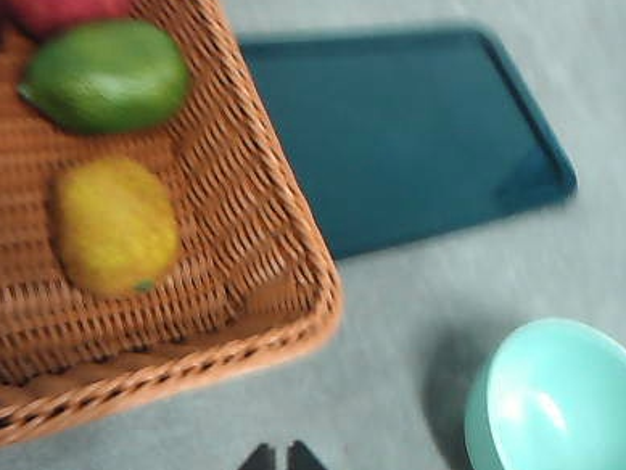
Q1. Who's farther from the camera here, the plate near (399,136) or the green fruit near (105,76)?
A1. the plate

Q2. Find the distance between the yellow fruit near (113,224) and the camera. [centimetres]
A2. 32.7 centimetres

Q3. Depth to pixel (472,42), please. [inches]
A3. 22.8 inches

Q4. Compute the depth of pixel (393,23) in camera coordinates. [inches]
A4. 21.9 inches

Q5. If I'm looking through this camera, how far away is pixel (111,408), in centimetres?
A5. 28.0 centimetres

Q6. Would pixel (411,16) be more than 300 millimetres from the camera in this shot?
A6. yes

